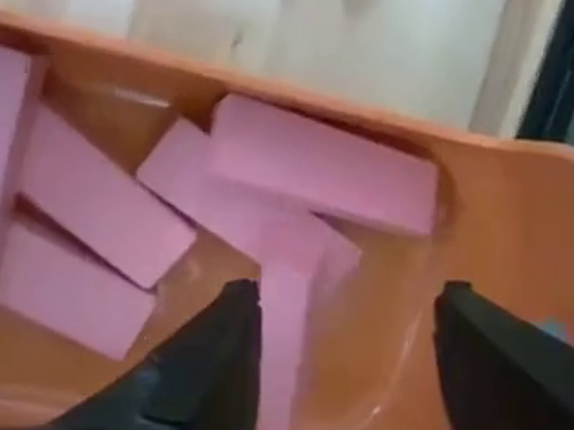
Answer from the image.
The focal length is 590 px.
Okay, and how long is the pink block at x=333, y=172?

about 72 mm

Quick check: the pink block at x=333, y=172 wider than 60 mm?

no

